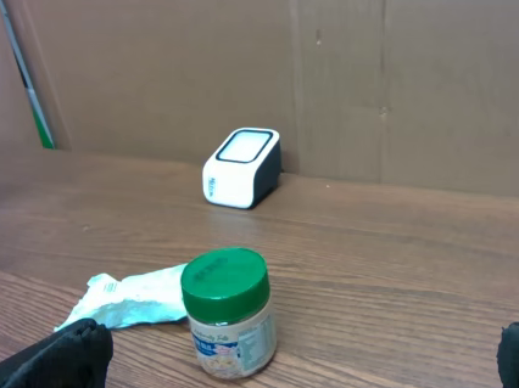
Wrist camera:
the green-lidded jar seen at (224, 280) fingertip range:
8.2 in.
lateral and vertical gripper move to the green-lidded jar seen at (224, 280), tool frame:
2.6 in to the left, then 4.2 in down.
